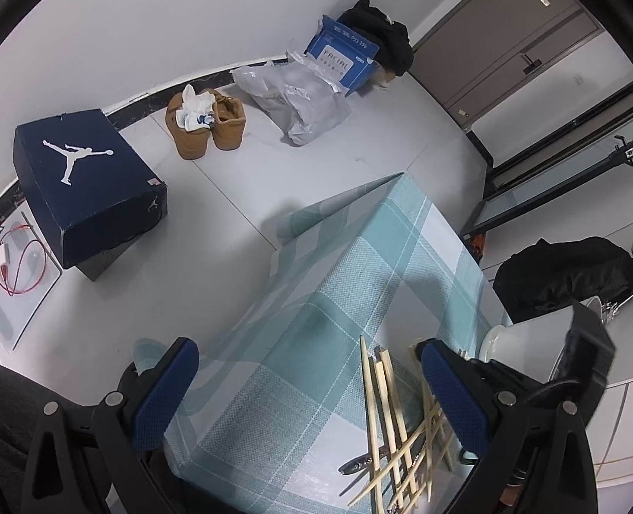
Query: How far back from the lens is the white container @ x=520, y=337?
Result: 24.3 centimetres
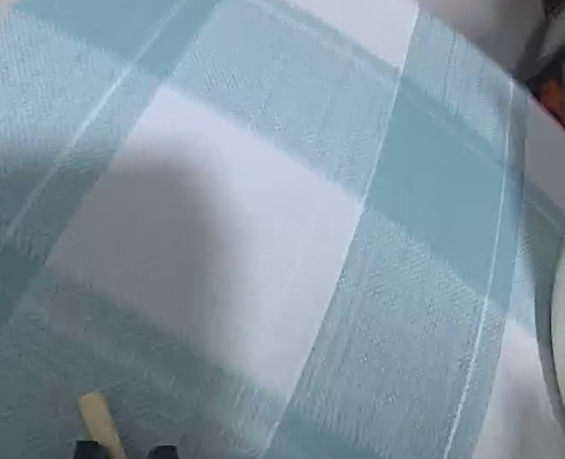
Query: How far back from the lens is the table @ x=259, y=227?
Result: 15.0 centimetres
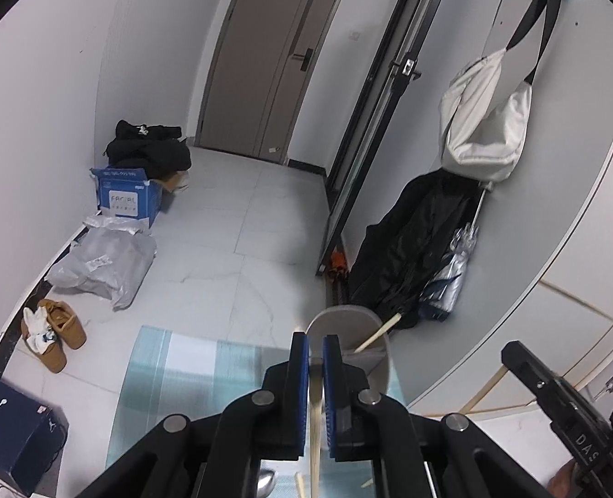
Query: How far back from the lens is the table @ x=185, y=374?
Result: 35.0 centimetres
